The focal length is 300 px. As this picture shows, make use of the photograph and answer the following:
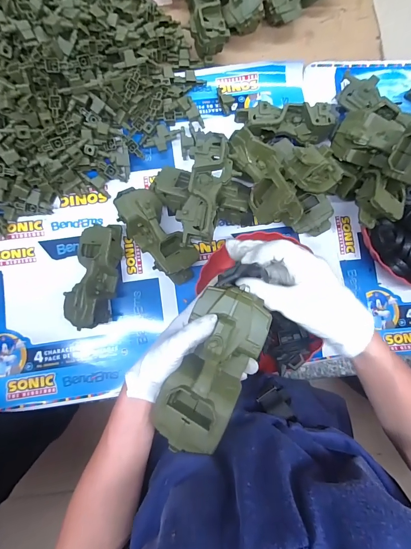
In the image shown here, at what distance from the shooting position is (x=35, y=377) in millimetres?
554

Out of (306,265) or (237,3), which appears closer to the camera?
(306,265)

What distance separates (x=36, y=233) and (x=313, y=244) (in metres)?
0.544

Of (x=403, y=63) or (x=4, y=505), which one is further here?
(x=403, y=63)

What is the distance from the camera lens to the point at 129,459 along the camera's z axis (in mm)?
335

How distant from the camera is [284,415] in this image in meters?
0.360

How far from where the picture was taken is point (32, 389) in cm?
55.1

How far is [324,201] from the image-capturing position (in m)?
0.537

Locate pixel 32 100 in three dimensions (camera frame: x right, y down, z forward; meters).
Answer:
(-0.297, -0.298, 0.516)

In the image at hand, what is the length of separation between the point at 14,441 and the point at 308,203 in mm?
725

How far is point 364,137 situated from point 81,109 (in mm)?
501

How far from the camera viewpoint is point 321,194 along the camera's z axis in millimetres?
546

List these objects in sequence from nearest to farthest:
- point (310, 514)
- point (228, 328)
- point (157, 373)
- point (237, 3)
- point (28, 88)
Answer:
point (310, 514) → point (228, 328) → point (157, 373) → point (28, 88) → point (237, 3)

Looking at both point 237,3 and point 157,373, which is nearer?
point 157,373

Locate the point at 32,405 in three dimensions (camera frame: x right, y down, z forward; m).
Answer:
(-0.307, 0.234, 0.544)

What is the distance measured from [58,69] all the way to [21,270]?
0.363m

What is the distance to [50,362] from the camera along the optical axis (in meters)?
0.556

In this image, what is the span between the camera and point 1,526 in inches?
21.19

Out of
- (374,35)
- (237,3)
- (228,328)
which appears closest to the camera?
(228,328)

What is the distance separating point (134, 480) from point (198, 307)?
0.676 ft

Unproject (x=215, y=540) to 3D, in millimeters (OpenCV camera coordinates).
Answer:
(7, 179, 207)

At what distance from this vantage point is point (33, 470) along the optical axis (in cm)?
60.7

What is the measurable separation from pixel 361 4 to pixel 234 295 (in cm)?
78.5
